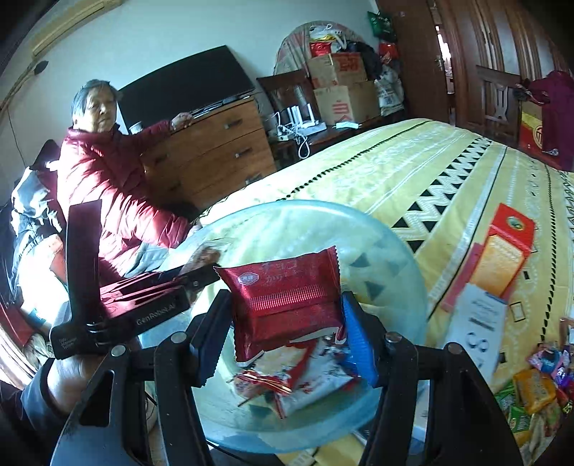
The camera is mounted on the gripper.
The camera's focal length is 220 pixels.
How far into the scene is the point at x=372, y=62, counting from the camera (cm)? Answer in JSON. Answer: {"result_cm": 132.7}
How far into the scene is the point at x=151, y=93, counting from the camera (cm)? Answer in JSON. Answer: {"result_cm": 91.3}
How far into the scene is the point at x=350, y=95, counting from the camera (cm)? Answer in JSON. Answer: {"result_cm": 124.4}
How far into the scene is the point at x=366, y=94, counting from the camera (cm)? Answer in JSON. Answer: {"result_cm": 133.7}
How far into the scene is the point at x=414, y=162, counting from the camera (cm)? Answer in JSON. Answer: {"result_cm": 59.1}
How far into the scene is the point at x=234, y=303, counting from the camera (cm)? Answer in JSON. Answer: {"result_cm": 11.7}
